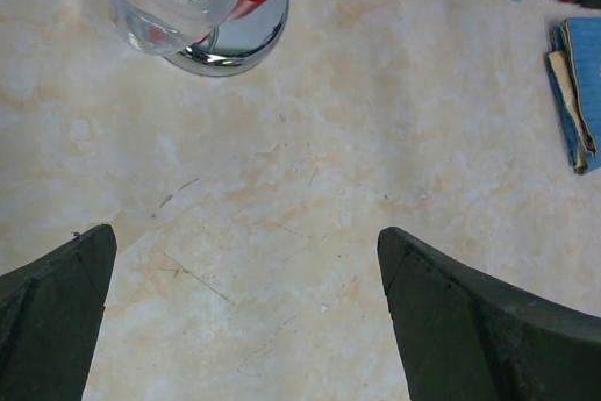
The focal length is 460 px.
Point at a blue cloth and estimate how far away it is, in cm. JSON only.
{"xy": [582, 37], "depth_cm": 61.5}
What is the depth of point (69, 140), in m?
0.321
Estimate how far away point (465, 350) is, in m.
0.091
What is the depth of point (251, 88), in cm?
39.4
